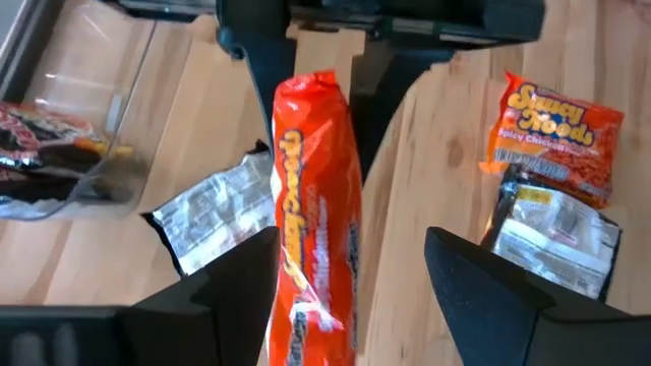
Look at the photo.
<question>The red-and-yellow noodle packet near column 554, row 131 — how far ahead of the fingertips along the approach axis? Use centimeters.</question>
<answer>23.9cm.</answer>
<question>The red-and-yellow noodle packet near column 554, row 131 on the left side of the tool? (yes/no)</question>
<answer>No.</answer>
